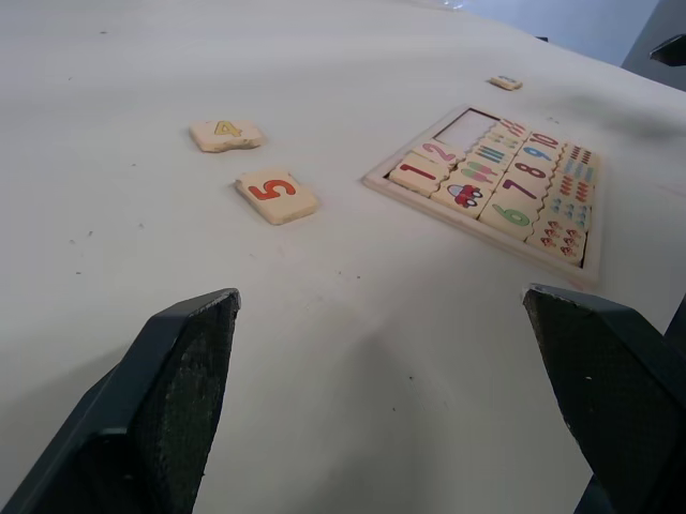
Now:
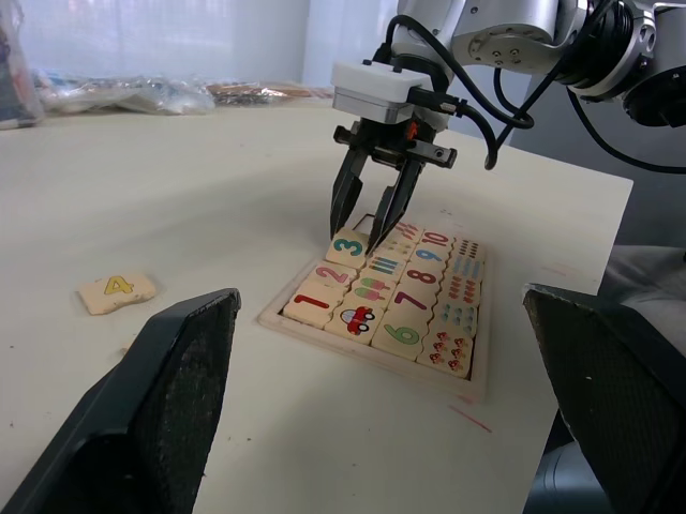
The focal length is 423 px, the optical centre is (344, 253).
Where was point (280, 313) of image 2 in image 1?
[385, 177]
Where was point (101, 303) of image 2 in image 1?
[212, 141]
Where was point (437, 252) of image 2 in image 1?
[547, 152]
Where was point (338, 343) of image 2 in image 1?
[444, 212]
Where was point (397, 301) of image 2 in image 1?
[505, 186]
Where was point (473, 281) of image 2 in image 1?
[585, 183]
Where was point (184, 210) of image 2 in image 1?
[284, 78]
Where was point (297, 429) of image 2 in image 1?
[406, 276]
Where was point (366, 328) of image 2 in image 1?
[474, 203]
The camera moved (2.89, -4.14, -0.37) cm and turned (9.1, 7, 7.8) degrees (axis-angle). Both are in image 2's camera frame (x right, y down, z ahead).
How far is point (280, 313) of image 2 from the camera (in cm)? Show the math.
Same point in image 1: (385, 177)
Lens distortion: small
Without the rotation = (385, 177) rotated by (-9.1, -7, -7.8) degrees = (327, 244)
Shift in y = 244 - 313 = -69 px
Pixels from centre = 244 - 253 = -9 px
Depth = (focal length × move down - pixels from centre × move ahead) / shift = (423 × (-4.14) - (-9) × (-0.37)) / (-69) = (-1751.22 - 3.33) / (-69) = -1754.55 / (-69) = 25.4 cm
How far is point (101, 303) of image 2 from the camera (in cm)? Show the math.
Same point in image 1: (212, 141)
Lens distortion: small
Without the rotation = (212, 141) rotated by (-9.1, -7, -7.8) degrees = (147, 229)
Shift in y = 229 - 303 = -74 px
Pixels from centre = 229 - 253 = -24 px
Depth = (focal length × move down - pixels from centre × move ahead) / shift = (423 × (-4.14) - (-24) × (-0.37)) / (-74) = (-1751.22 - 8.88) / (-74) = -1760.1 / (-74) = 23.8 cm
